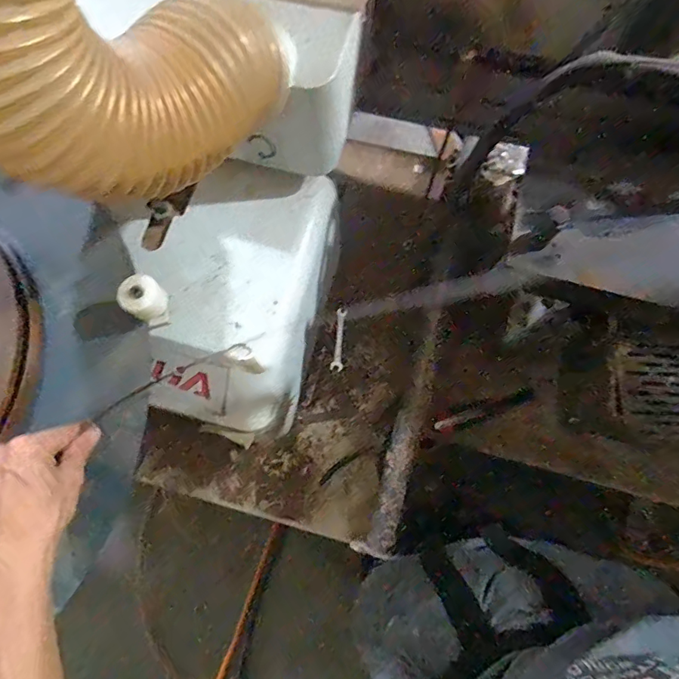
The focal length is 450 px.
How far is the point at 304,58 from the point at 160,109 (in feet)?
0.690

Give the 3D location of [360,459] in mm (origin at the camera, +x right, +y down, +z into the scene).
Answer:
(37, 208, 783)

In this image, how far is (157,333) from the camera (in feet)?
1.788

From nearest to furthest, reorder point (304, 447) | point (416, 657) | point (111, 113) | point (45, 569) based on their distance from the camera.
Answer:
point (111, 113) < point (45, 569) < point (416, 657) < point (304, 447)

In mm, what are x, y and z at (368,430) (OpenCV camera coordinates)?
(50, 158, 787)

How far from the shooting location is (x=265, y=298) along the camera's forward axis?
0.560 m

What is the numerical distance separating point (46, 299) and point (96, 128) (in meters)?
0.307

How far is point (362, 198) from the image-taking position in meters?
0.879

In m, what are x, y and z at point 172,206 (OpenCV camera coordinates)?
(-0.216, -0.172, 0.586)

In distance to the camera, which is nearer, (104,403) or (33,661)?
(33,661)

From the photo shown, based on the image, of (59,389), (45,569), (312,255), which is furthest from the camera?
(312,255)

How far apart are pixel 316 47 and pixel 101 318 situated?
1.255ft

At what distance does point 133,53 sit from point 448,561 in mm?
570

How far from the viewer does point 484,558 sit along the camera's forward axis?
0.511 meters

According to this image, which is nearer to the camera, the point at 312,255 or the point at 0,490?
the point at 0,490

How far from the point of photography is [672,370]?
21.41 inches

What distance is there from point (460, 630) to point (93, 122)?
1.701 ft

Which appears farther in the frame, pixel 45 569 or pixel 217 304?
pixel 217 304

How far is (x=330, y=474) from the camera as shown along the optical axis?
0.776 metres

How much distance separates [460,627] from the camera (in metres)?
0.438

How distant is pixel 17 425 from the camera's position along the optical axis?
481mm

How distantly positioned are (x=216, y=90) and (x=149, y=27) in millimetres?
58

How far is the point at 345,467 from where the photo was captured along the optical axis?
0.780 m
